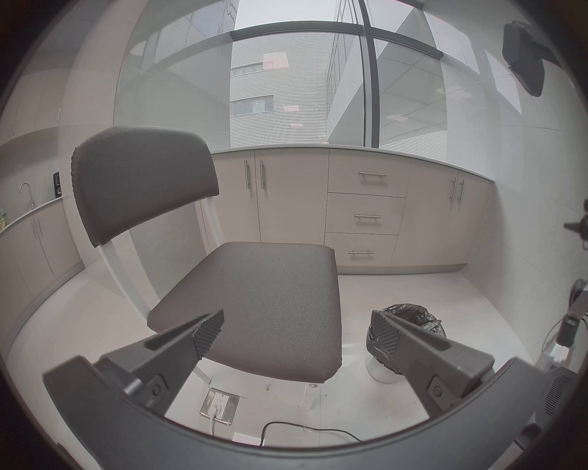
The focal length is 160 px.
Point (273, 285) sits three hundred eighteen millimetres from the camera.
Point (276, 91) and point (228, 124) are four hundred eighty-seven millimetres apart.
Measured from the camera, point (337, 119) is one thousand eighty-nine millimetres away.
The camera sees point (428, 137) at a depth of nine hundred seventy-two millimetres.
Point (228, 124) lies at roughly one thousand one hundred fourteen millimetres from the camera.
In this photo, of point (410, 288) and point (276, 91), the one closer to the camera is point (410, 288).
